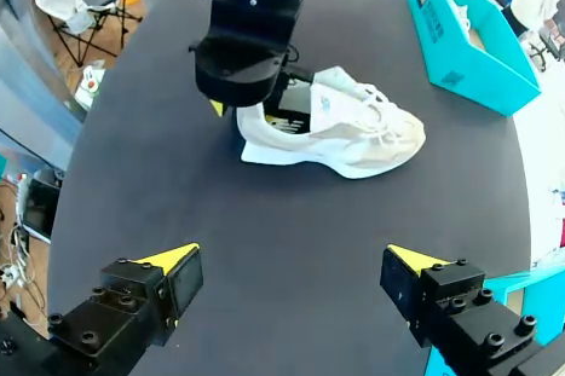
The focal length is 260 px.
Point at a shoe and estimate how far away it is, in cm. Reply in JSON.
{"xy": [361, 134], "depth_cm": 30.6}
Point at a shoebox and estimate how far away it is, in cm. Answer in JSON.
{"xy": [484, 65], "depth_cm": 38.5}
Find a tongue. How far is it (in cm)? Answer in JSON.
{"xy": [333, 108], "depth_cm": 30.6}
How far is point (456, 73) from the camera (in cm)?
43.0
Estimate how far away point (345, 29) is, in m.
0.496
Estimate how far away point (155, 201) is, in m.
0.317
